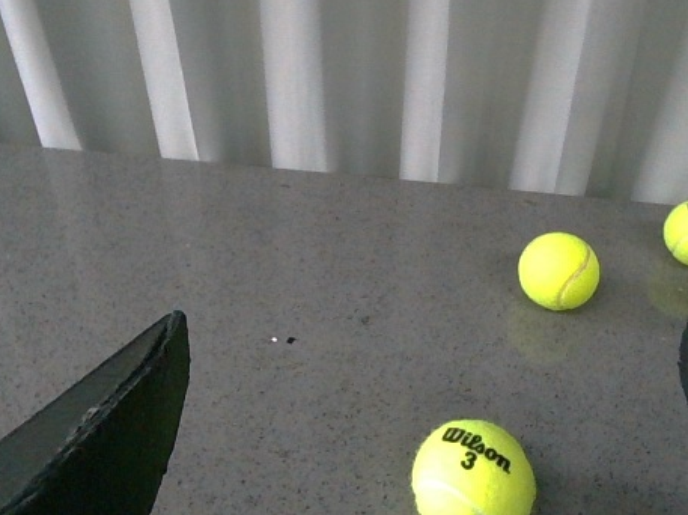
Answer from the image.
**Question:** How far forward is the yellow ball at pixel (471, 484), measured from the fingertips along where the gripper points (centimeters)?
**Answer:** 12.6 centimeters

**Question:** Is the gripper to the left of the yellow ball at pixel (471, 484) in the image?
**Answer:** yes

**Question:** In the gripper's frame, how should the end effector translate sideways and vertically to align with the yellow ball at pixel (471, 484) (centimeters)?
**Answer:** 4.3 centimeters to the right and 21.6 centimeters down

